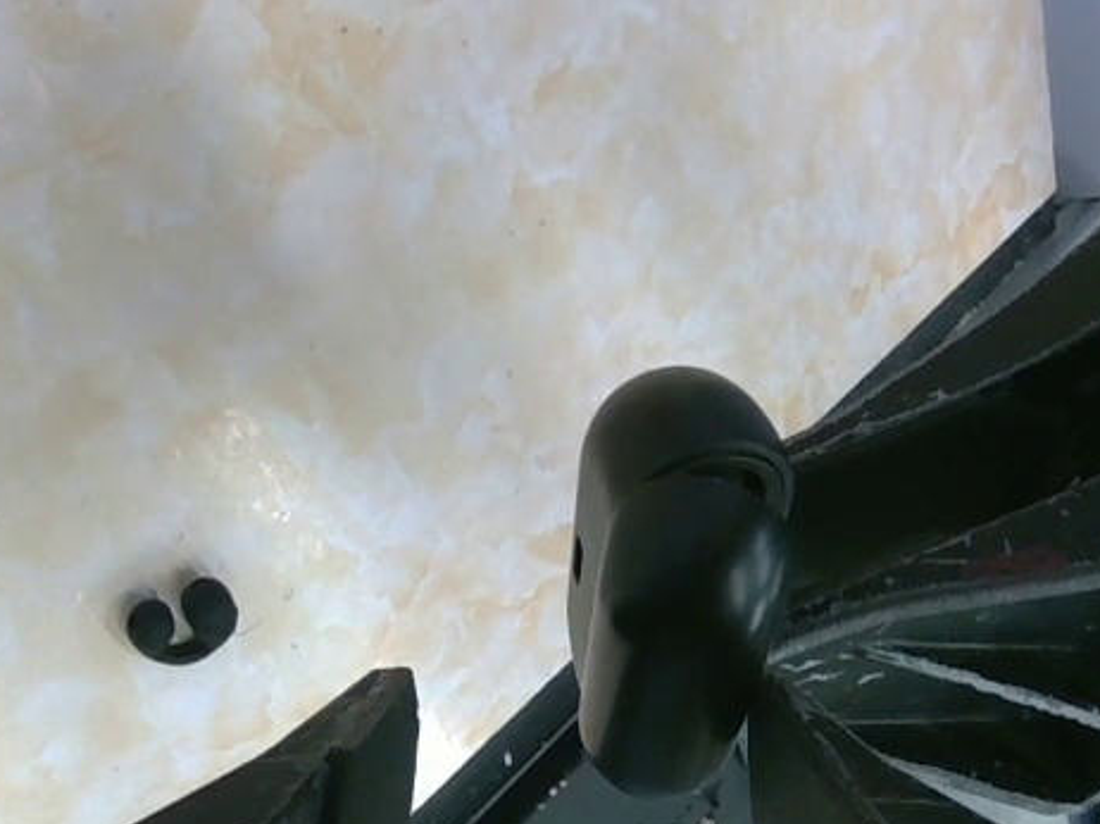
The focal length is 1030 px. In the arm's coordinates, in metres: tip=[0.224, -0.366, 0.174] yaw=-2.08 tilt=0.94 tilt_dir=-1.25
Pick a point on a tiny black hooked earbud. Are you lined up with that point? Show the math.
Tiny black hooked earbud: pixel (210, 603)
Going straight down, the gripper lands at: (573, 702)
Gap right in the image ≈ 0.009 m (as if seen from straight overhead; perspective puts the point's pixel left of the landing spot)
Gap up in the image ≈ -0.017 m (as if seen from straight overhead; perspective puts the point's pixel above the landing spot)
Image right, in the arm's axes = (cos(yaw), sin(yaw)) = (cos(-2.08), sin(-2.08)) = (-0.487, -0.873)
Image up, in the arm's axes = (-sin(yaw), cos(yaw)) = (0.873, -0.487)
Move = gap right × image right + gap up × image up = 0.009 × (-0.487, -0.873) + (-0.017) × (0.873, -0.487) = (-0.019, 0.000) m
Target = tip + move = (0.224, -0.366) + (-0.019, 0.000) = (0.205, -0.366) m
Length of the move = √((-0.019)² + 0.000²) = 0.019 m
Lined up (within 0.02 m)? 0.019 < 0.02, so yes
